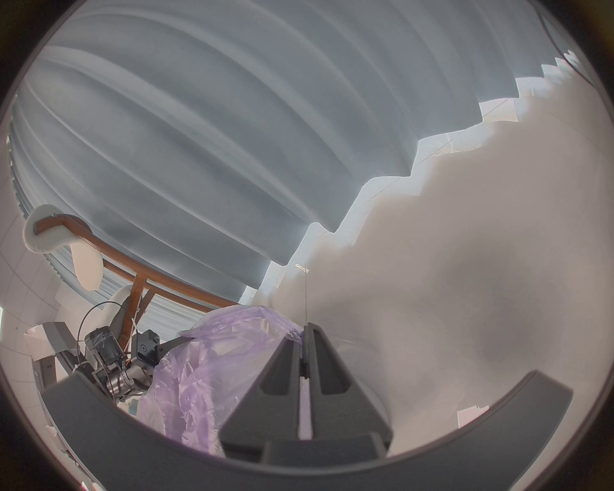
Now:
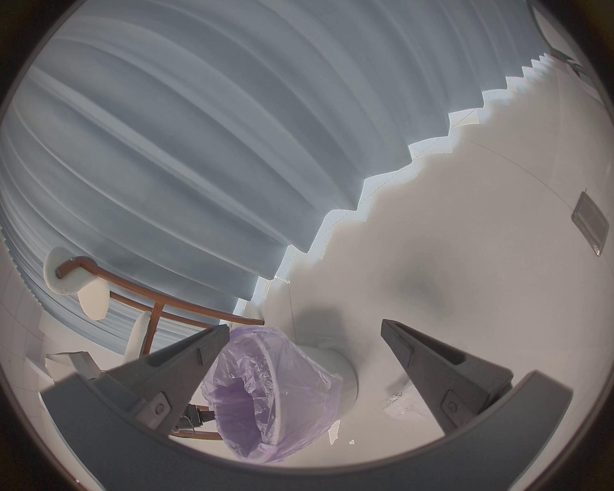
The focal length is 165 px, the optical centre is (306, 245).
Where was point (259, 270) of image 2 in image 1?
[269, 251]
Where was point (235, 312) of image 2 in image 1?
[241, 301]
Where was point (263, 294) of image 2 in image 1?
[275, 283]
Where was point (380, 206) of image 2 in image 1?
[444, 172]
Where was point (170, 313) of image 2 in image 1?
[168, 293]
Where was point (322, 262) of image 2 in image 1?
[356, 247]
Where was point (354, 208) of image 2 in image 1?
[406, 173]
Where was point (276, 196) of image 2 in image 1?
[296, 146]
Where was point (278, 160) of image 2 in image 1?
[302, 97]
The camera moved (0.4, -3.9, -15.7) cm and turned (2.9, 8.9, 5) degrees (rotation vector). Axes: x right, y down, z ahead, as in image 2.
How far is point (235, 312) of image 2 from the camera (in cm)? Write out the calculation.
Same point in image 1: (241, 301)
Lens distortion: too large to triangulate
Depth by eye: about 76.2 cm
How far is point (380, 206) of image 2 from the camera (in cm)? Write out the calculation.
Same point in image 1: (444, 172)
Lens distortion: too large to triangulate
Depth by eye: about 46.0 cm
